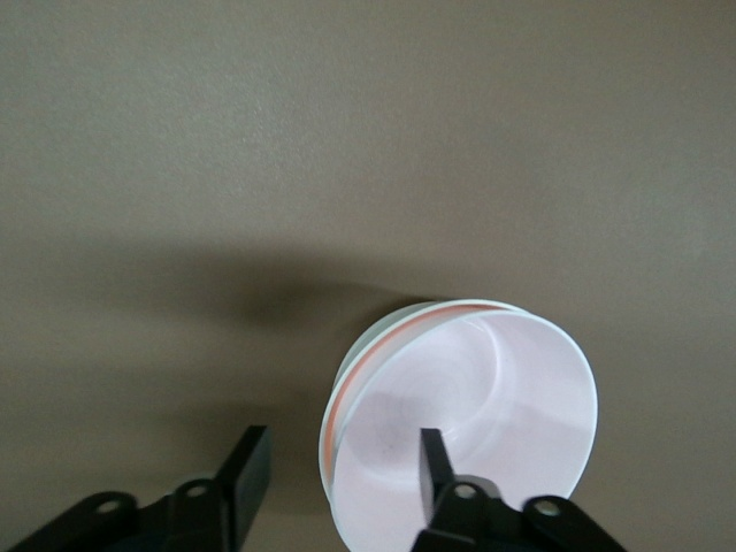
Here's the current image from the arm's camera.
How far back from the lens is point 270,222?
19.7 cm
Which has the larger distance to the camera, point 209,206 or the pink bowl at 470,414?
the pink bowl at 470,414
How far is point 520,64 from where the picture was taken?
20.9 cm
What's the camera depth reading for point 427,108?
20.3 cm
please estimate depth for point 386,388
21.5 cm
